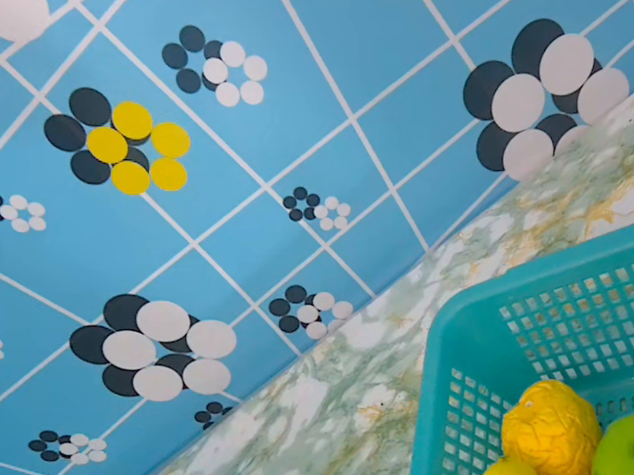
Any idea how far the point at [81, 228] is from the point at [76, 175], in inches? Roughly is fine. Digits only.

2

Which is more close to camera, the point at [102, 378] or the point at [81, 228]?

point at [81, 228]

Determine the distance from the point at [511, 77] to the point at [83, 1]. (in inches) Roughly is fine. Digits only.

15

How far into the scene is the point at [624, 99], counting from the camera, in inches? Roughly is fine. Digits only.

23

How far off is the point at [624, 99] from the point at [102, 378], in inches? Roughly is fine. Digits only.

26

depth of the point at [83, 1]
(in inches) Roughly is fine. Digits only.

21

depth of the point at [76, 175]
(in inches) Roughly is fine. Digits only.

24

